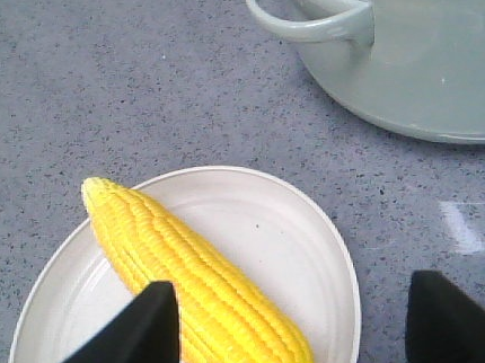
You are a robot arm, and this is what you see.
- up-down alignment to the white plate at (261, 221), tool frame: 81 millimetres down.
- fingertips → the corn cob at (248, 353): 154 millimetres.
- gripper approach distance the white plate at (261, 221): 207 millimetres.
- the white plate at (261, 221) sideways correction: 15 millimetres left.
